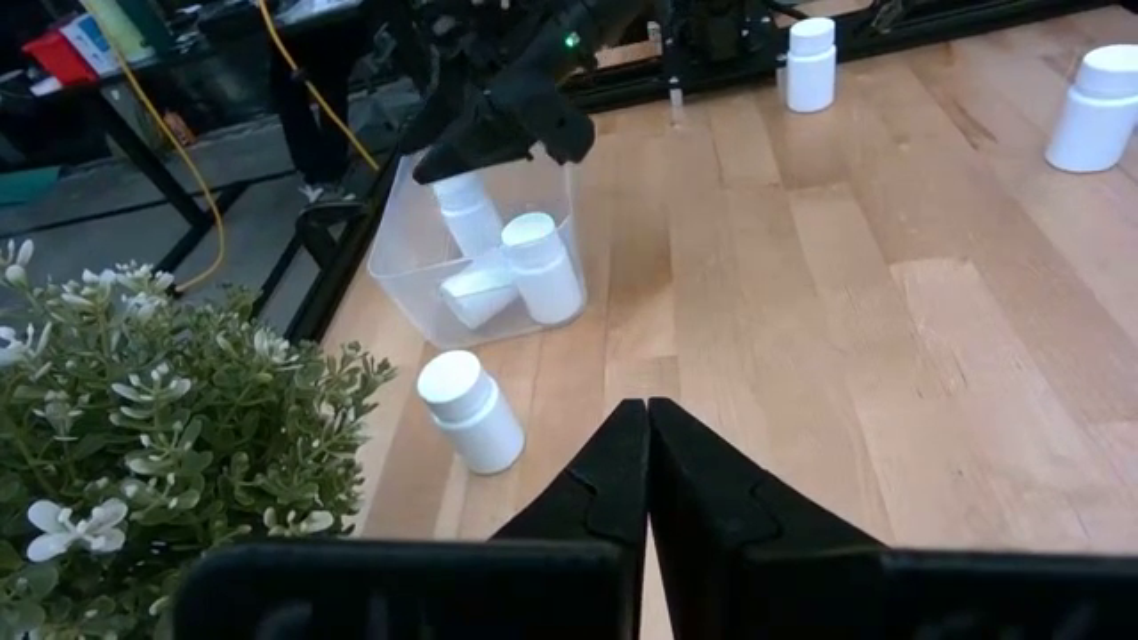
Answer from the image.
**Question:** Lowering the maximum range of a depth filter until one of the cap at column 811, row 32 or the bottle at column 456, row 388 is dropped, which goes first?
**Answer:** the cap

**Question:** Pushing the cap at column 811, row 32 over toward the bottle at column 456, row 388: left or right, camera view?
**Answer:** left

**Question:** Does moving the cap at column 811, row 32 a short way to the right in the image take it farther from the bottle at column 456, row 388?
**Answer:** yes

**Question:** If the camera fired its flash, would the bottle at column 456, row 388 catch less of that light than the cap at column 811, row 32?
**Answer:** no

